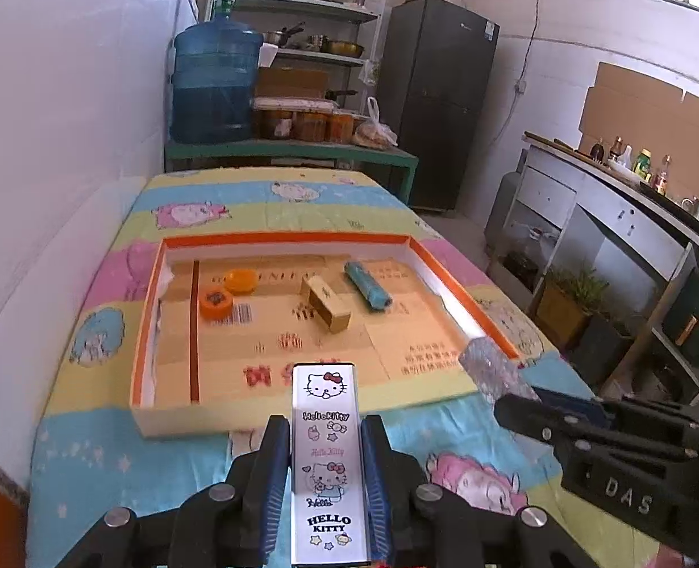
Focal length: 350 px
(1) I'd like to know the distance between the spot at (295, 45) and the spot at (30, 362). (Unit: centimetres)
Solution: 213.8cm
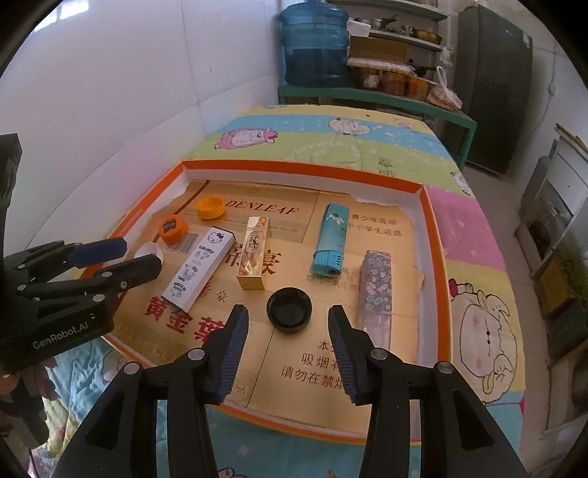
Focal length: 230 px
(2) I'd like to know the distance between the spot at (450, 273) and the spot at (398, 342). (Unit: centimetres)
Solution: 9.0cm
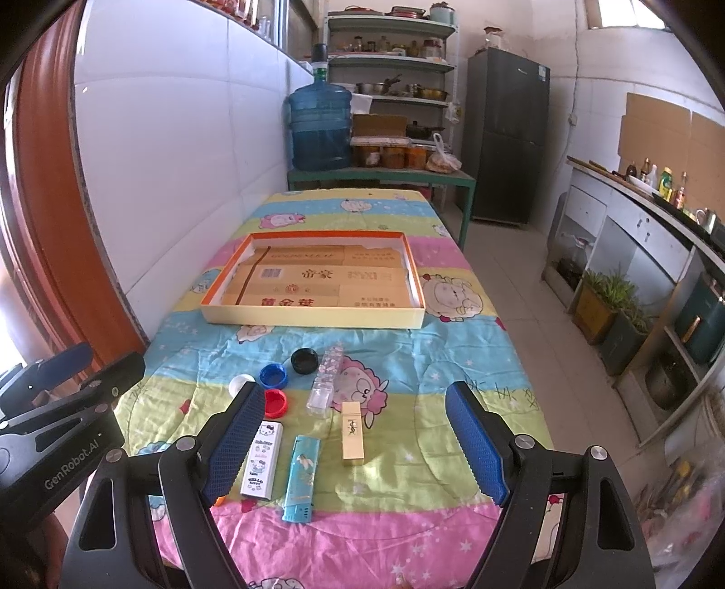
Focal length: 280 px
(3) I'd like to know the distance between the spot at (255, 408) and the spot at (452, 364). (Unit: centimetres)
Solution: 26.0cm
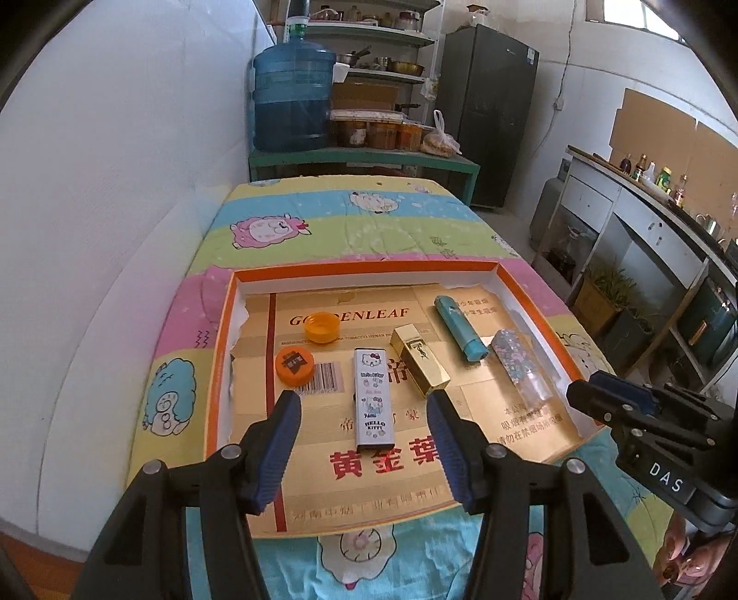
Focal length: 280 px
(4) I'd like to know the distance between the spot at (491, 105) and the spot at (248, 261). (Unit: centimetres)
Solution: 201.6cm
